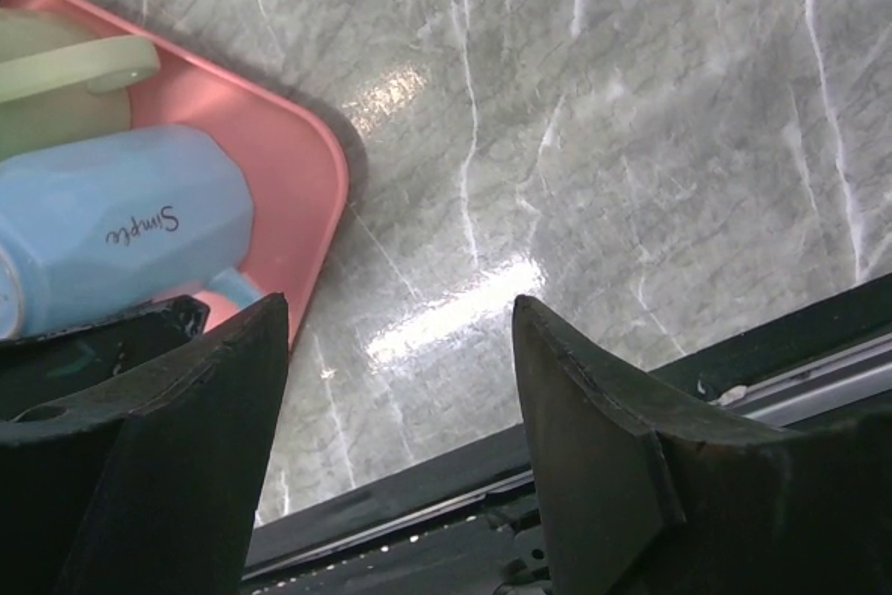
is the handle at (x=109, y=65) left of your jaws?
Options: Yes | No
Yes
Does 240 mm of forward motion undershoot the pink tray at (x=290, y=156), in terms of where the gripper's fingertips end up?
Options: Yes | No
No
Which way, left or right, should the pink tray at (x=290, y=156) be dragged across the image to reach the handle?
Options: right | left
left
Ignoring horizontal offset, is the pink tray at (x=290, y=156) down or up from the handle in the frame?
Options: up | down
down
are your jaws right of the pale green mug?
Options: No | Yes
Yes
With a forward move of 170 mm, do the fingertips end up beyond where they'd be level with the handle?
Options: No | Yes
Yes
